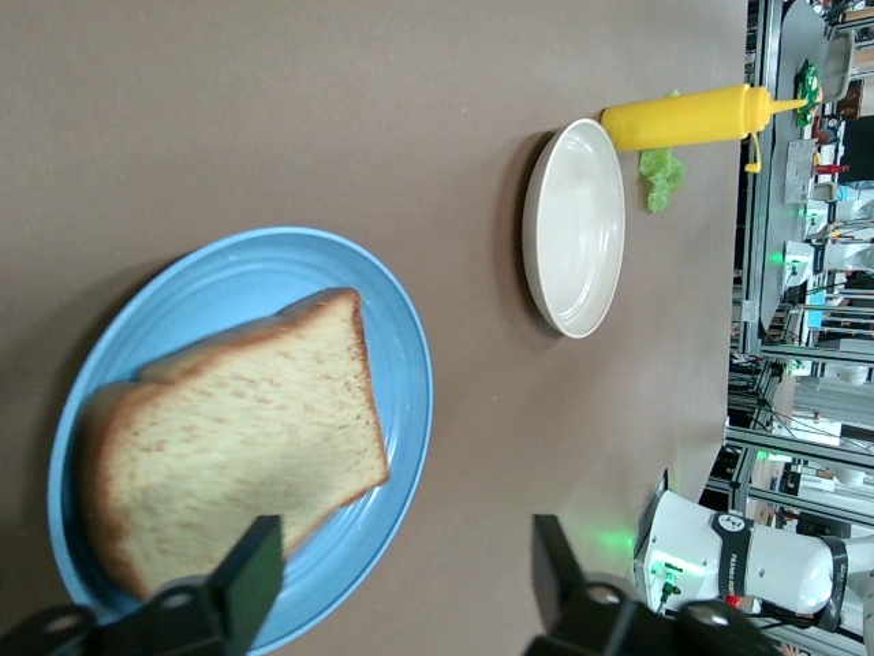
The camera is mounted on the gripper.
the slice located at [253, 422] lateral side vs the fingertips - Left.
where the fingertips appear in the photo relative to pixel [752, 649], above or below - Above.
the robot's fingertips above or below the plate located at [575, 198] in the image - Below.
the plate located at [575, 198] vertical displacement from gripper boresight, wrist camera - 162 mm up.
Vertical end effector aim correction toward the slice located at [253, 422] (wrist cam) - Up.
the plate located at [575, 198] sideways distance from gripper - 140 mm right.
